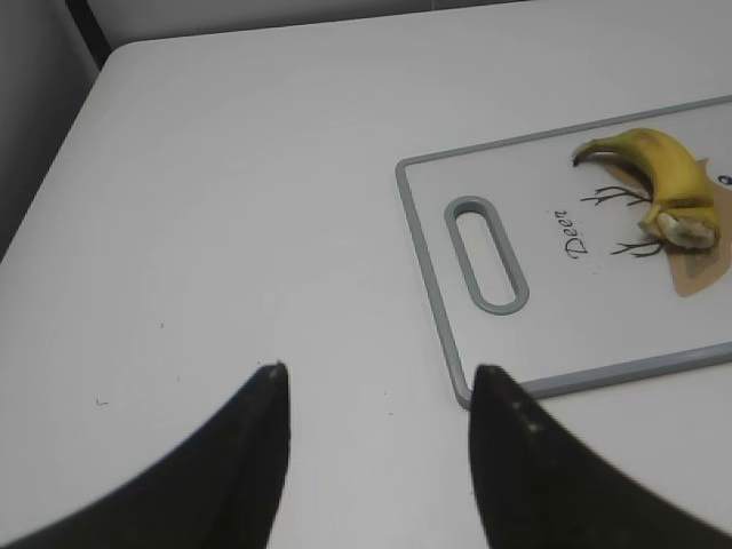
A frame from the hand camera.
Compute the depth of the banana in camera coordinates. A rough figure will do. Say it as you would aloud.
thirty-nine centimetres
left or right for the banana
right
